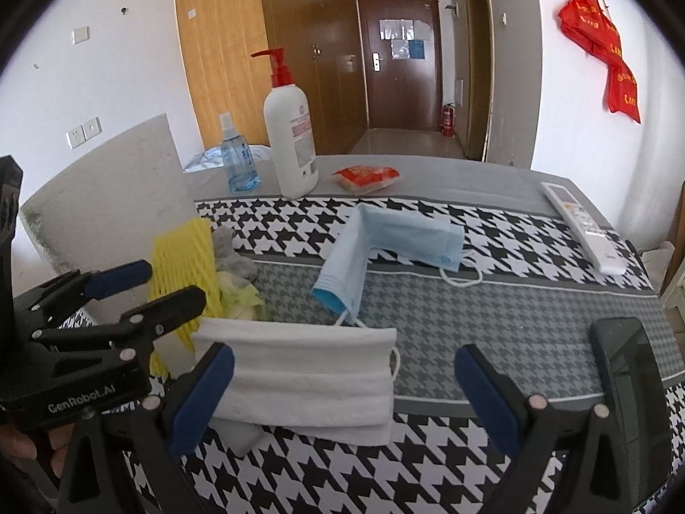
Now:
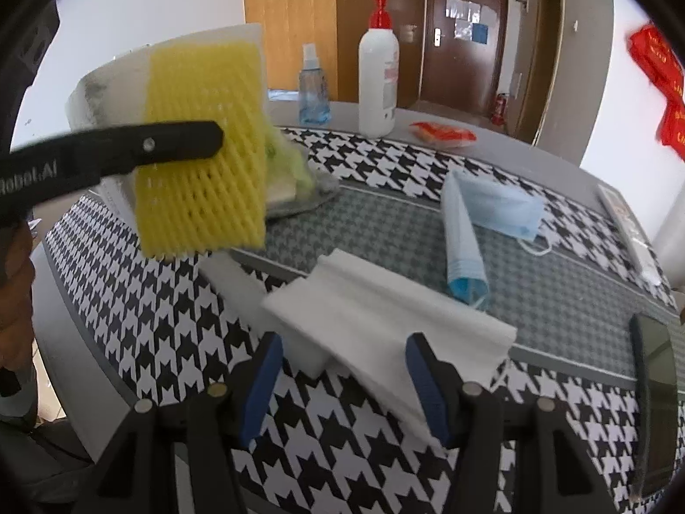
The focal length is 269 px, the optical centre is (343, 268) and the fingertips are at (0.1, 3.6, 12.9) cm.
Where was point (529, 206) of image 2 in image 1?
[446, 233]
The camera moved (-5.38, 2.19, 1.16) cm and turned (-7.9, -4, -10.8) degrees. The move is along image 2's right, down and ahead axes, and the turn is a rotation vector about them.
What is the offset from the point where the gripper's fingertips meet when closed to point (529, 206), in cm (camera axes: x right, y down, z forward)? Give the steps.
In image 1: (446, 233)
Lens distortion: too large to triangulate
Depth ≈ 17.6 cm
Right of the camera ≈ 15.2 cm
Down from the camera ≈ -5.0 cm
From the fingertips = (right, down, depth) - fingertips = (15.2, -5.0, 17.6) - (0.1, 3.6, 12.9) = (15.1, -8.6, 4.7) cm
Would closing now pinch that exact spot? no
